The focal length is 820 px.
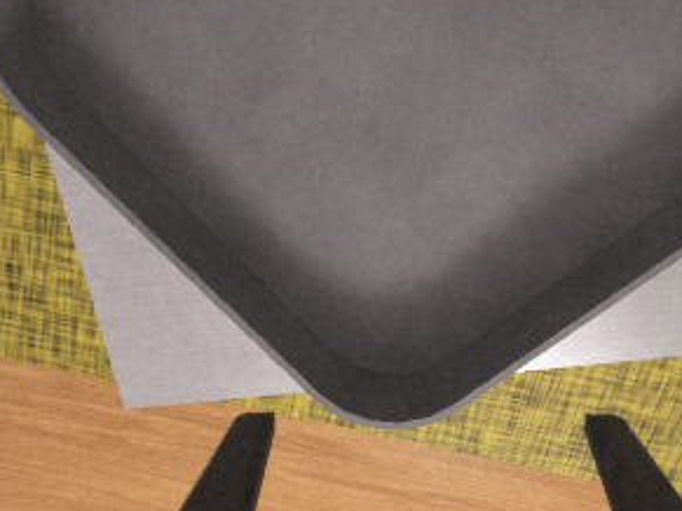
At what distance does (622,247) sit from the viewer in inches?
16.77

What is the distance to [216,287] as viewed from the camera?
421mm

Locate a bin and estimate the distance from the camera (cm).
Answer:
(404, 64), 40.8 cm

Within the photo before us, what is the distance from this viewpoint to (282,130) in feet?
1.404

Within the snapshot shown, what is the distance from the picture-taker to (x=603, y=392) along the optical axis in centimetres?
48.2

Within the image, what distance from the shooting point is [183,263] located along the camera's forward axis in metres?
0.411

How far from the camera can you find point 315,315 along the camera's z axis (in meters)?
0.471

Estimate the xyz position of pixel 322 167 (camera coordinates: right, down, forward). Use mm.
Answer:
(-10, -47, 434)

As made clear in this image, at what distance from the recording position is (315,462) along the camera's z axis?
1268 mm

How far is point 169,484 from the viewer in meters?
1.305
